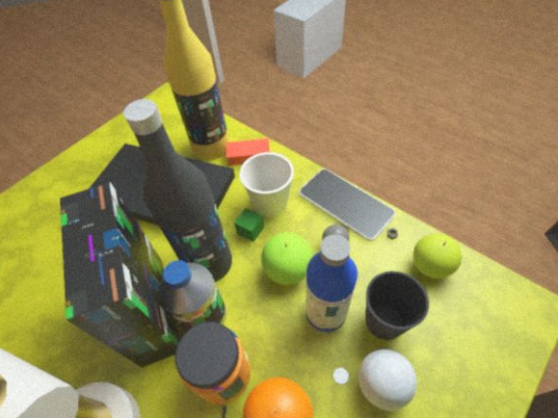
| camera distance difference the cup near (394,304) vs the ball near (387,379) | 104 mm |
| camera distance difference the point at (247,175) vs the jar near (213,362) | 211 mm |
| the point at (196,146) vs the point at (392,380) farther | The point at (196,146) |
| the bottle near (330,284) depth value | 394 mm |
